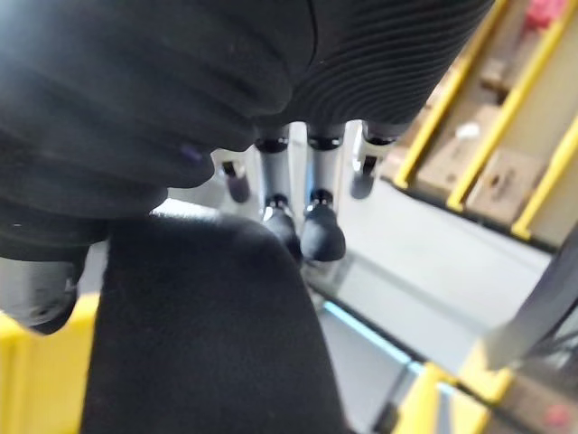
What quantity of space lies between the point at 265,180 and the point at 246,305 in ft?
0.257

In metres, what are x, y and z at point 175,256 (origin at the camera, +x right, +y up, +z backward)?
(-0.031, -0.008, -0.080)

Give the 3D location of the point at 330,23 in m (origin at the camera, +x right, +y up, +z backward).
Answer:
(0.011, 0.044, -0.059)

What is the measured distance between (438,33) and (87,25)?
90mm

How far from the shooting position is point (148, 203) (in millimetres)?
75

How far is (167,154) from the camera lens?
70 mm

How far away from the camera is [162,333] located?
6.7cm

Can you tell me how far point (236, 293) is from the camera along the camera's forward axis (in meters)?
0.092

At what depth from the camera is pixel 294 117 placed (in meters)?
0.103

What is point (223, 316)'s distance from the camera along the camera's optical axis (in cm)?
8.6

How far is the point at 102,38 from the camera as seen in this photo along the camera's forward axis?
77 millimetres

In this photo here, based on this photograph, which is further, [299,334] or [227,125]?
[299,334]

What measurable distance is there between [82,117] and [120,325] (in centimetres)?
6.8

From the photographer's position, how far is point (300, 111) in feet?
0.317

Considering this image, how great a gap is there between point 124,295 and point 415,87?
9.9cm

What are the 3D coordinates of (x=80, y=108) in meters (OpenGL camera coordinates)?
(-0.063, 0.038, -0.087)

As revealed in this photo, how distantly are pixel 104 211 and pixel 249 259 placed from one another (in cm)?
4.3

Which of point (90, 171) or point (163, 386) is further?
point (90, 171)

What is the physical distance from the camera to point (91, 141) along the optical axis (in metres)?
0.092

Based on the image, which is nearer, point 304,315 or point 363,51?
point 363,51

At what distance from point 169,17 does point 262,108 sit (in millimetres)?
39
